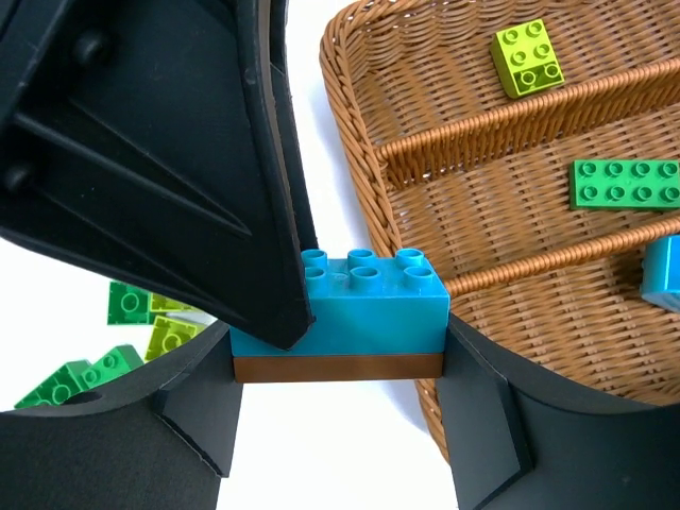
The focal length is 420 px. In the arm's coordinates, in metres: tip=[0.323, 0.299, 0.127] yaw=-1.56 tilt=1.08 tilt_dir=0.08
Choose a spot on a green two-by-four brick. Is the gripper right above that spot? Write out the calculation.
Green two-by-four brick: pixel (602, 183)
Spot straight below the gripper: (339, 320)
Gap right in the picture ≈ 0.153 m
Gap up in the picture ≈ 0.091 m
Picture right, in the arm's axes = (cos(yaw), sin(yaw)) = (cos(-1.56), sin(-1.56)) = (0.011, -1.000)
Picture up, in the arm's axes = (-sin(yaw), cos(yaw)) = (1.000, 0.011)
Move = gap right · picture right + gap up · picture up = 0.153 · (0.011, -1.000) + 0.091 · (1.000, 0.011) = (0.093, -0.152) m
Goal = tip + move = (0.323, 0.299) + (0.093, -0.152) = (0.416, 0.147) m
Length of the move = √(0.093² + (-0.152)²) = 0.178 m
Lined up (within 0.02 m)? 0.178 ≥ 0.02, so no
